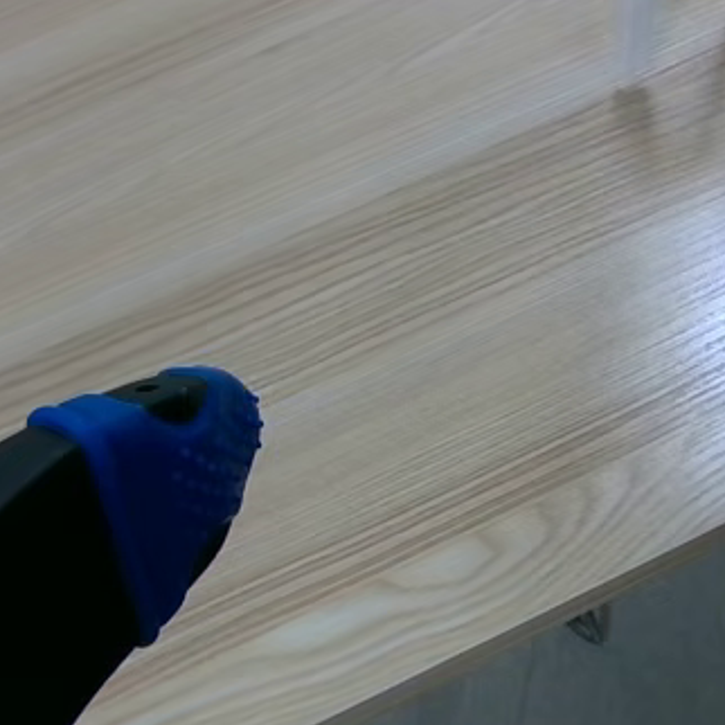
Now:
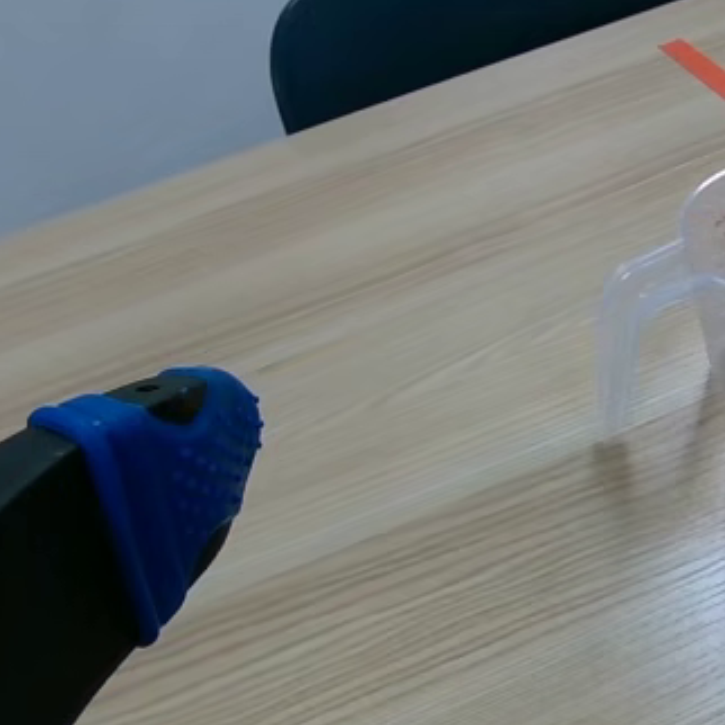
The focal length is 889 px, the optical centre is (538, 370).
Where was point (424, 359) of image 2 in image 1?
[433, 28]
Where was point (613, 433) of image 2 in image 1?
[635, 79]
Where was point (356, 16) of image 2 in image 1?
out of view
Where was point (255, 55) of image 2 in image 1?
out of view
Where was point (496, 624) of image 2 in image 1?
[528, 253]
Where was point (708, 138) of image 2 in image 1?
out of view
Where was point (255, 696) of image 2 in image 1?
[298, 331]
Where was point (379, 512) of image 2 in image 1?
[402, 167]
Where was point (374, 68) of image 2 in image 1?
out of view
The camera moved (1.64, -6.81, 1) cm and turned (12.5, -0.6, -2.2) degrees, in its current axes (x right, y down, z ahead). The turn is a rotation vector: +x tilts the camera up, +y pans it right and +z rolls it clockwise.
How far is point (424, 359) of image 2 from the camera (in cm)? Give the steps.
In image 1: (433, 28)
Lens distortion: small
Without the rotation = (433, 28) rotated by (-12.5, 0.6, 2.2) degrees = (457, 233)
Parallax in y = 233 − 359 = -126 px
Pixels from centre = 233 − 370 = -137 px
Depth = (focal length × move down − pixels from centre × move ahead) / parallax = (889 × (-6.81) − (-137) × 1) / (-126) = (-6054.09 − (-137)) / (-126) = -5917.09 / (-126) = 47.0 cm
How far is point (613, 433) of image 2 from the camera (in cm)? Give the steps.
In image 1: (635, 79)
Lens distortion: small
Without the rotation = (635, 79) rotated by (-12.5, 0.6, 2.2) degrees = (647, 286)
Parallax in y = 286 − 433 = -147 px
Pixels from centre = 286 − 370 = -84 px
Depth = (focal length × move down − pixels from centre × move ahead) / parallax = (889 × (-6.81) − (-84) × 1) / (-147) = (-6054.09 − (-84)) / (-147) = -5970.09 / (-147) = 40.6 cm
